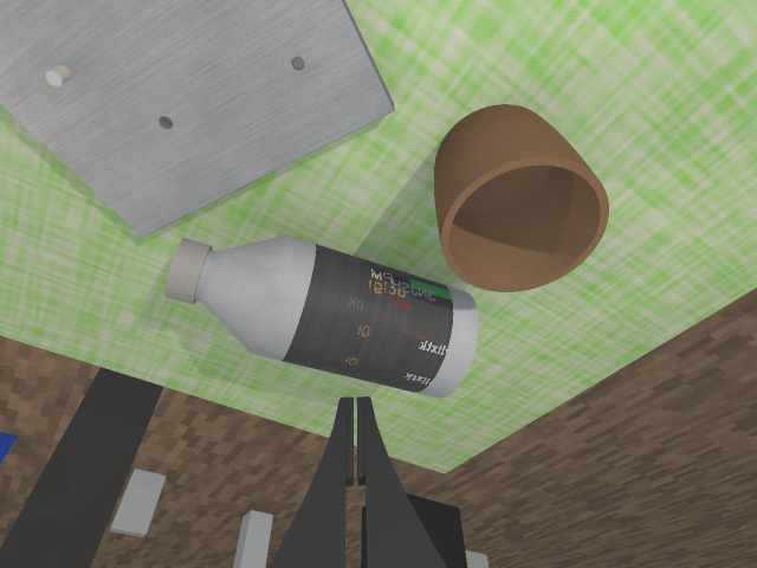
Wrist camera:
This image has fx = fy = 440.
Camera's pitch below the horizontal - 48 deg
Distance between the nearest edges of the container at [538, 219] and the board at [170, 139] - 0.027 m
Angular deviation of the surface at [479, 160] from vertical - 1 deg
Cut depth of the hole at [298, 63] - 0.003 m
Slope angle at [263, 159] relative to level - 0 deg
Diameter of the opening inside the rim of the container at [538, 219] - 0.057 m
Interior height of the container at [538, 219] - 0.053 m
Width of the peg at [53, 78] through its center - 0.006 m
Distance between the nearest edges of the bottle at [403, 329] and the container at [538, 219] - 0.031 m
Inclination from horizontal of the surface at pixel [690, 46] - 0 deg
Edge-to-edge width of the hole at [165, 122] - 0.006 m
